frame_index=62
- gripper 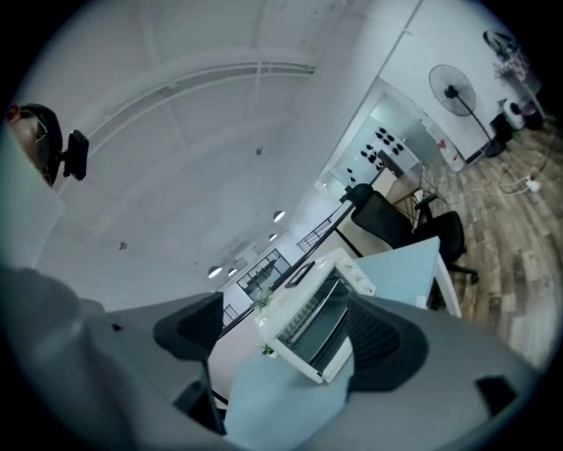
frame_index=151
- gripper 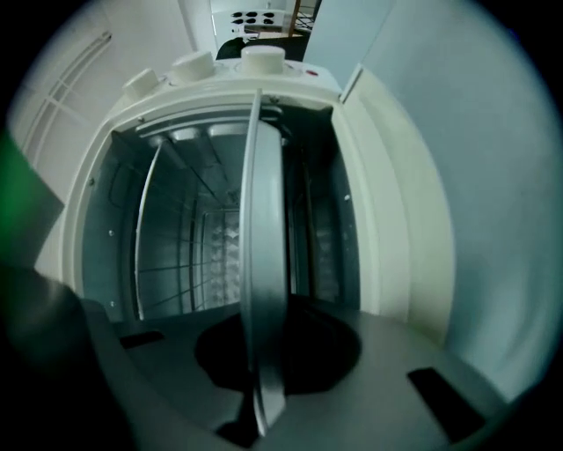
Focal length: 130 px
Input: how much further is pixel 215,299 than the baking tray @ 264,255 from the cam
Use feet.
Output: About 0.6 feet further away.
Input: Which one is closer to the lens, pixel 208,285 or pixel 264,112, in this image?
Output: Pixel 264,112 sits closer.
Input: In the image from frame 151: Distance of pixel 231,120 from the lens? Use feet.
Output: 0.3 feet from the camera.
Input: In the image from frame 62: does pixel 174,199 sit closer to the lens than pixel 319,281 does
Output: no
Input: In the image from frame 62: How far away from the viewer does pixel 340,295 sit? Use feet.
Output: It's roughly 1.8 feet from the lens.
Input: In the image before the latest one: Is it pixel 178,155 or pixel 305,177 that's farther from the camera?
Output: Pixel 305,177, it's more distant.
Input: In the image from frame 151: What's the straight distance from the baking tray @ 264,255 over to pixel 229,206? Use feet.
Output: Just about 0.8 feet.
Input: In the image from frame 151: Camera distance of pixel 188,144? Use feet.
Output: About 0.4 feet.
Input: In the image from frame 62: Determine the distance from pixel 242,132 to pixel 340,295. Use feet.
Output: Best guess: 10.8 feet.
